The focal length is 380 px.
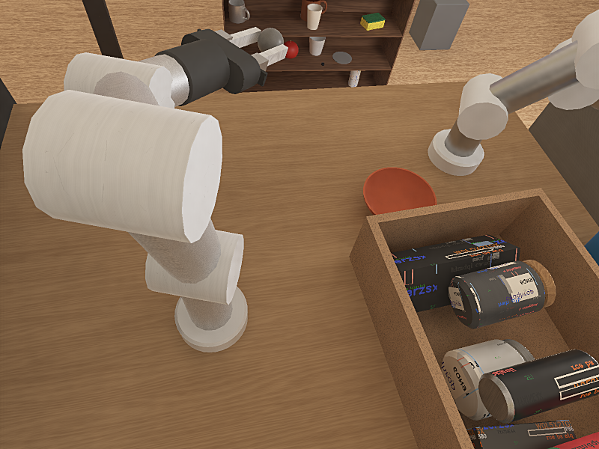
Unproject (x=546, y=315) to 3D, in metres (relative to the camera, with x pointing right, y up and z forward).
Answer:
(0.398, -0.147, 0.615)

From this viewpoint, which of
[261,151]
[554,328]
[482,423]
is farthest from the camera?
[261,151]

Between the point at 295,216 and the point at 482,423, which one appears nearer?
the point at 482,423

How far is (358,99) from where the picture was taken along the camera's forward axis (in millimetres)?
872

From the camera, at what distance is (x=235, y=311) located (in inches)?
21.14

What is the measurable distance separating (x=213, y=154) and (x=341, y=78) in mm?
2127

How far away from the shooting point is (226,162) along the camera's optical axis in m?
0.73

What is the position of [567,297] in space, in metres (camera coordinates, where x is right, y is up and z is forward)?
(0.405, -0.110, 0.577)

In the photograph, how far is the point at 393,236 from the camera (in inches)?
23.28

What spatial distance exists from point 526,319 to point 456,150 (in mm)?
330

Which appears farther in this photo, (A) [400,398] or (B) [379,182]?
(B) [379,182]

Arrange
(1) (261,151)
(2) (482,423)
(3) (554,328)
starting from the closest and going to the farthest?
(2) (482,423)
(3) (554,328)
(1) (261,151)

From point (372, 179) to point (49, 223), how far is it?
21.94 inches

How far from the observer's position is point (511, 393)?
40.9 centimetres

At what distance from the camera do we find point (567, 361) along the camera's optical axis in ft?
1.45

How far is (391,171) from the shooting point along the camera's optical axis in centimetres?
71.7

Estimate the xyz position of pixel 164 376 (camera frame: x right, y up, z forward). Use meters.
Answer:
(-0.182, -0.205, 0.515)

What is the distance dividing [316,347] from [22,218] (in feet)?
1.71

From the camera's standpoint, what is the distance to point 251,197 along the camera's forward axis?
692 mm

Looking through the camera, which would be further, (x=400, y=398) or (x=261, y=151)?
(x=261, y=151)

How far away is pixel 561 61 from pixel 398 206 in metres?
0.33

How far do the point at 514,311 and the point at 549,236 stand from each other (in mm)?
173

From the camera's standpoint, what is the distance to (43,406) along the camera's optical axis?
1.582 feet
